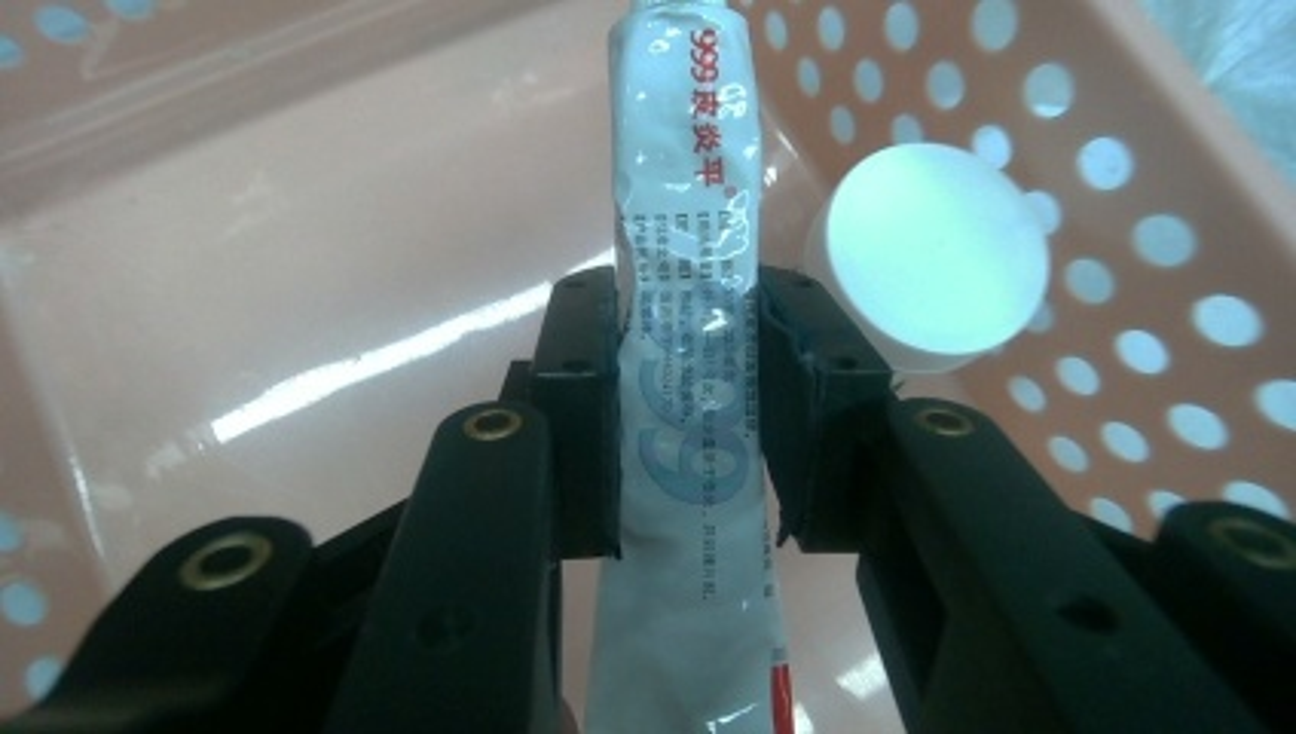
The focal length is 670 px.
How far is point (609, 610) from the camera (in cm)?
9.2
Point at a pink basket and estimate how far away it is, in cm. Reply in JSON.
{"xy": [276, 276], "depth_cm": 16.2}
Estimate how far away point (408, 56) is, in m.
0.179
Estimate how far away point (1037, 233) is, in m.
0.116
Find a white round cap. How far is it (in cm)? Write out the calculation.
Pixel: (936, 255)
Opposite edges: (857, 163), (1010, 338)
Size in pixels = √((1010 − 857)² + (338 − 163)²) = 232 px
Real size ≈ 4.0 cm
Distance from the camera = focal length × real size / size in pixels = 670 × 4.0 / 232 = 11.6 cm
